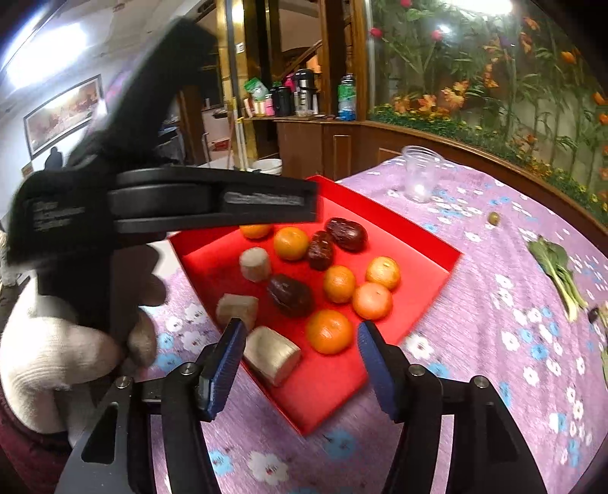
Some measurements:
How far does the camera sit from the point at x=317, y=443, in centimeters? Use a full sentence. The range from the camera to the point at x=317, y=443 is 12.3 centimeters.
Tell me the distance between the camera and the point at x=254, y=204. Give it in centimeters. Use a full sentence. The depth of the point at x=254, y=204 is 8.4 centimeters.
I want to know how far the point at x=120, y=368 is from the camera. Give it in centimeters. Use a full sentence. The photo places the point at x=120, y=368 at a depth of 7.5 centimeters.
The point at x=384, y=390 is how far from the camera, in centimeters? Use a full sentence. The photo places the point at x=384, y=390 at a depth of 7.3 centimeters.
